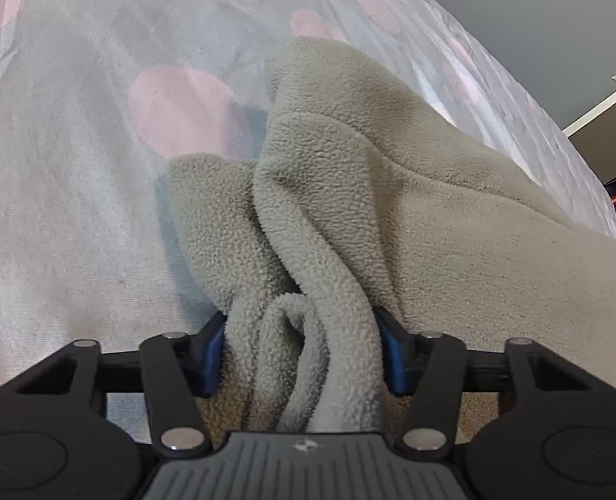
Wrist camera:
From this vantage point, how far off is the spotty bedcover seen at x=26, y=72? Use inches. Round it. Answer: around 5 in
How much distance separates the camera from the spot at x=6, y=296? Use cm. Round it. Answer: around 11 cm
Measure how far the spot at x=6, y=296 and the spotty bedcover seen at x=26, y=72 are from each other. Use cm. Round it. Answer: around 10 cm
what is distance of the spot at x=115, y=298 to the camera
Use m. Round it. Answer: around 0.13 m
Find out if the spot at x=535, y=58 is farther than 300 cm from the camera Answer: no
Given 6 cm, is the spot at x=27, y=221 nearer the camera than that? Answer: no
